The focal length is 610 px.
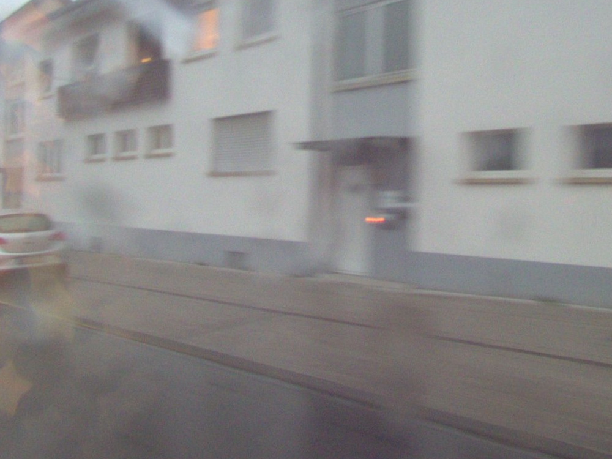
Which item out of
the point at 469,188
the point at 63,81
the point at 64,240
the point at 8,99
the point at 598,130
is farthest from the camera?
the point at 8,99

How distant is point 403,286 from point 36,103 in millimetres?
16411

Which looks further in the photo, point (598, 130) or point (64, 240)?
point (64, 240)

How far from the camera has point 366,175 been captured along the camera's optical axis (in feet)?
37.2

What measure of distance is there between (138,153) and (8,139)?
9.59 metres

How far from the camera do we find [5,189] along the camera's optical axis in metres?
23.6

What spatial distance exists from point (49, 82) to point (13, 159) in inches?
143

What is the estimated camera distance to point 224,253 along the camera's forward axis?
1397cm

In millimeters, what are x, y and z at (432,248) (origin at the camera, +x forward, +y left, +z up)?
(10090, -2091, -300)

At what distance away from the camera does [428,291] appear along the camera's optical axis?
1004 cm

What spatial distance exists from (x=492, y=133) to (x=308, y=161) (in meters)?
3.83

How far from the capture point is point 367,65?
11.0m

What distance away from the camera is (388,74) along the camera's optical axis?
10.8 meters

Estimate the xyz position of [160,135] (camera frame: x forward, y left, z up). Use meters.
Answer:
(16.48, 3.96, 2.49)

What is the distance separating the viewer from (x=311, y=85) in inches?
468

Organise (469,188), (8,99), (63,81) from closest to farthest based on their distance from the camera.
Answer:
(469,188) < (63,81) < (8,99)

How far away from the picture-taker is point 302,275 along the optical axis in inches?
474

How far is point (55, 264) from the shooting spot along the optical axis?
39.2 ft

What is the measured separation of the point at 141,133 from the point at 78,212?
14.0 ft

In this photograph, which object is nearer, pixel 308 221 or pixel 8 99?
pixel 308 221

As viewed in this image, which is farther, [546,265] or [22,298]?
[22,298]

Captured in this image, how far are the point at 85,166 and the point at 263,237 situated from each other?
8386 mm

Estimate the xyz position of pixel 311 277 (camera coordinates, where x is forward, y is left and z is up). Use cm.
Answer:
(1187, -11, -89)
